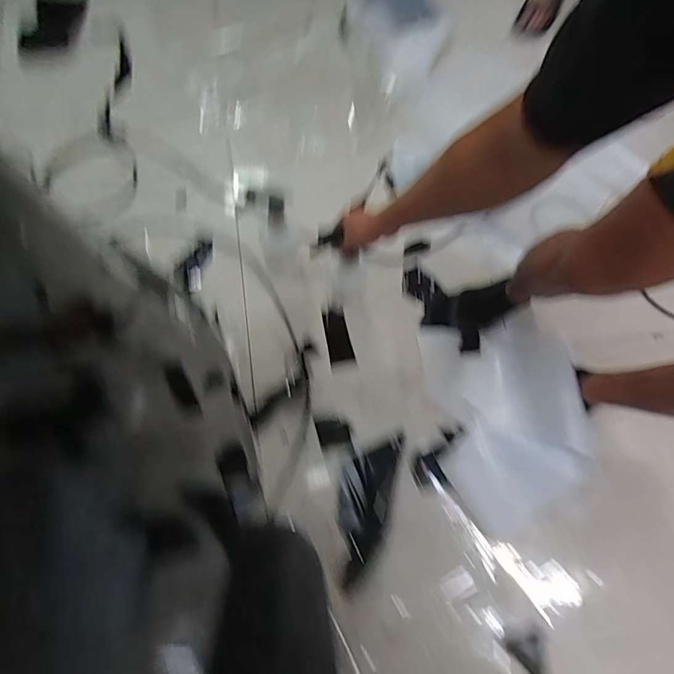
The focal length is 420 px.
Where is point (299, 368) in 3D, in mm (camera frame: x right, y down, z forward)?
(-84, 69, 931)

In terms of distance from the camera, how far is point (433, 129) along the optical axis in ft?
3.837

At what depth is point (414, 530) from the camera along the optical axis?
88.4cm

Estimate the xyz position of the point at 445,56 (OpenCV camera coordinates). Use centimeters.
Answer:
(29.9, -77.3, 116.6)

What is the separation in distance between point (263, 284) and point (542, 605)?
0.869m

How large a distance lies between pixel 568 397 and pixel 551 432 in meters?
0.089

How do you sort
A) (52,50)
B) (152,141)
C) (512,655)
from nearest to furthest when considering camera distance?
(512,655)
(152,141)
(52,50)

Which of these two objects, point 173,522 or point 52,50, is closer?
point 173,522

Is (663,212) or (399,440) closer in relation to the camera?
(663,212)

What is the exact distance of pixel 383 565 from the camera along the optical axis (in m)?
0.863

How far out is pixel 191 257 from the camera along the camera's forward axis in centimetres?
102.0

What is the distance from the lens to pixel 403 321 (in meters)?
0.979

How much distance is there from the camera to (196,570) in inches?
20.74

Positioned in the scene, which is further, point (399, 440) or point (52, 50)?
point (52, 50)

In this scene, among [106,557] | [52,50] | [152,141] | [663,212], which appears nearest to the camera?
[663,212]

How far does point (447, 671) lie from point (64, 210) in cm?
128.4

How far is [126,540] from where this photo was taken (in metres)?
0.508

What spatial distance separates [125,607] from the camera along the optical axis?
0.484 m

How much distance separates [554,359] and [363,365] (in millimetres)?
424

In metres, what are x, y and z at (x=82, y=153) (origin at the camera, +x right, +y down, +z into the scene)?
(-0.600, -0.434, 0.997)

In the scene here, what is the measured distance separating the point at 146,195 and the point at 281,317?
0.490 m

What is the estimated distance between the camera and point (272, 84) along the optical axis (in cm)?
126.6

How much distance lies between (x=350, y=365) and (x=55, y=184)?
2.624 ft
